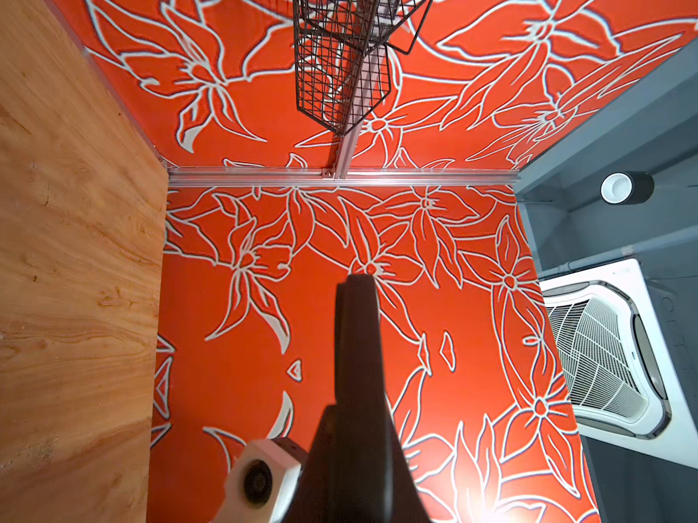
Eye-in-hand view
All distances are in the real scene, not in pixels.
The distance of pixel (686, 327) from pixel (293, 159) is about 221.7 cm.
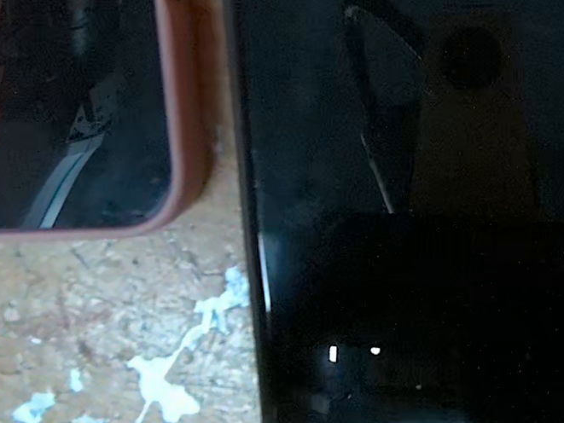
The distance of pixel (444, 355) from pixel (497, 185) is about 3.5 cm.
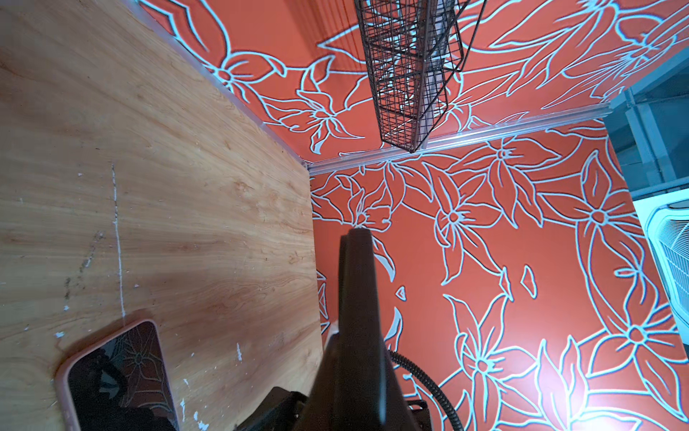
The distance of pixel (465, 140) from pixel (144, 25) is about 80.6 cm.
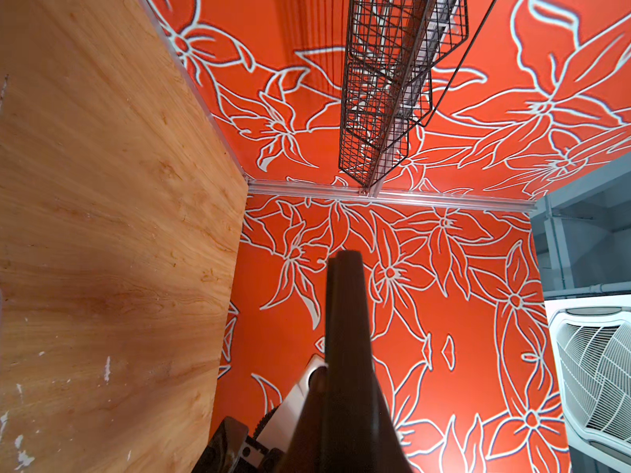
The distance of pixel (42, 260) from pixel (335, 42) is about 43.8 cm.
